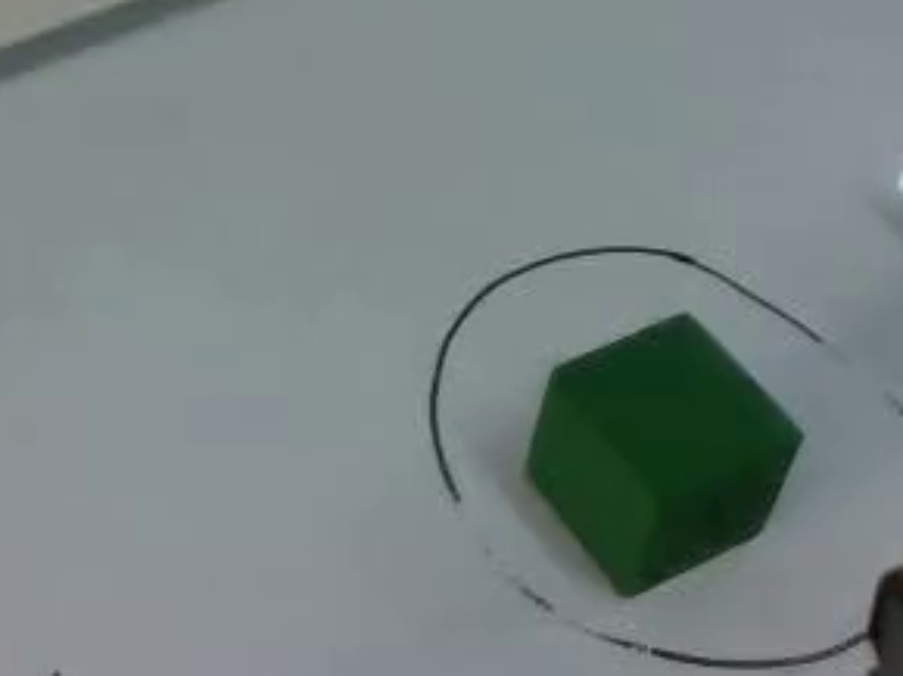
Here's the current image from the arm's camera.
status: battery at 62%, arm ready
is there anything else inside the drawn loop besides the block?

no, the block is the only object inside the loop.

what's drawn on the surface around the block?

a broken black loop

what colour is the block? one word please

green

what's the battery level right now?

62%

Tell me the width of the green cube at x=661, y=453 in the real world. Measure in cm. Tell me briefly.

Best guess: 6.8 cm.

